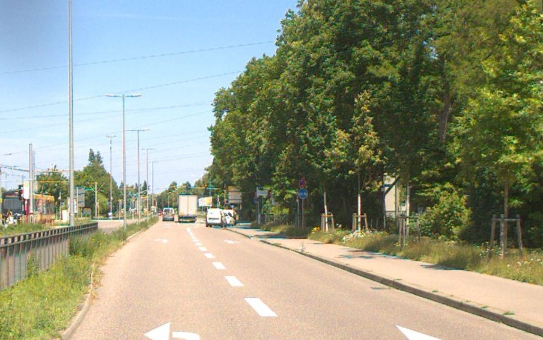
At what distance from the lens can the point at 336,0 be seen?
2183 inches

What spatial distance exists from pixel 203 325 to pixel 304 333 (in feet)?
4.94

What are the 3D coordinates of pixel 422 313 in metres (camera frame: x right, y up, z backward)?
(2.35, -2.15, -15.36)

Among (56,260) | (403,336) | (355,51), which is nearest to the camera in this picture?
(403,336)

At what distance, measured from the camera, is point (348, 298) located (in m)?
17.9

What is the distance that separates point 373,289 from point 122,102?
4465 centimetres

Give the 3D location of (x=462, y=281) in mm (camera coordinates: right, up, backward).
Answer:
(3881, -2186, -20155)

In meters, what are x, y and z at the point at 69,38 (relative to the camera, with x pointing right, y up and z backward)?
(-7.06, 4.38, -33.58)

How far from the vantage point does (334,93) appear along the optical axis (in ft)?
173

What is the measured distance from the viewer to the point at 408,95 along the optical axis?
33983 mm

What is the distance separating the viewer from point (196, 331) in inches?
494

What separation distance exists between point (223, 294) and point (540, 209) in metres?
20.9

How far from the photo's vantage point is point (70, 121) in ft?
110

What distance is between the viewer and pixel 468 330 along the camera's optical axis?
13.3 m

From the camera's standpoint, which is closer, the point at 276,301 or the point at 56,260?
the point at 276,301

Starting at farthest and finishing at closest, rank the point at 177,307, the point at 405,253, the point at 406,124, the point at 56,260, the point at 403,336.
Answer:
the point at 406,124
the point at 405,253
the point at 56,260
the point at 177,307
the point at 403,336

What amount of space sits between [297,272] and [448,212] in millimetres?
19333

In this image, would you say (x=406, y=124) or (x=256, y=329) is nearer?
(x=256, y=329)

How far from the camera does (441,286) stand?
62.7 ft

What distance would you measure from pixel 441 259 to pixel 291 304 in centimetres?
1126

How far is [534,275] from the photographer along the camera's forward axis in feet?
66.2

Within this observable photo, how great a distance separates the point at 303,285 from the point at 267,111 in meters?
58.2

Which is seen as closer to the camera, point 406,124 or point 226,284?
point 226,284
